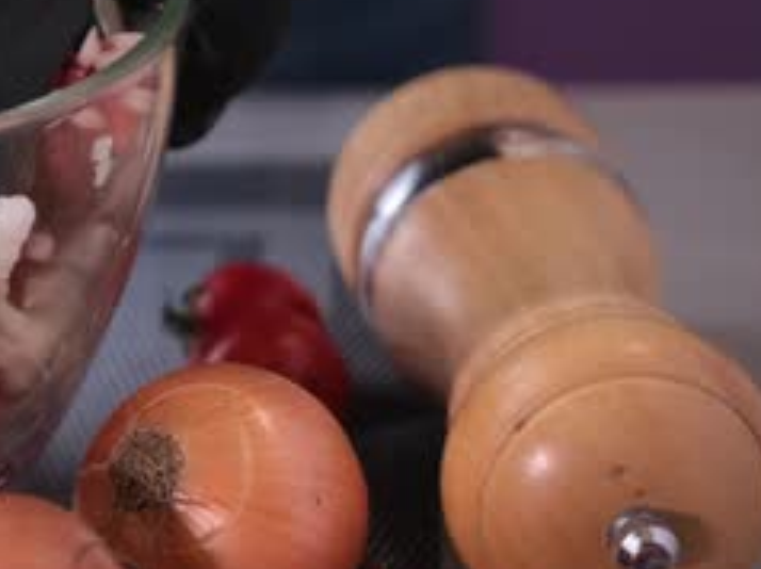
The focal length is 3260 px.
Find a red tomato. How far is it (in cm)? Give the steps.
Position in the image: (282, 353)
Edges: (209, 334), (346, 378)
Size in pixels = sqrt((346 - 209)^2 + (378 - 334)^2) = 144 px
Physical size ≈ 3.9 cm
Depth = focal length * physical size / size in pixels = 3260 * 3.9 / 144 = 88.3 cm
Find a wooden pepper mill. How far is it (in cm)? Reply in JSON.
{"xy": [554, 362], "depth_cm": 77.3}
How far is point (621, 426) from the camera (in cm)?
75.0
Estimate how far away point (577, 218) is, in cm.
84.8
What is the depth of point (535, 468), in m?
0.757
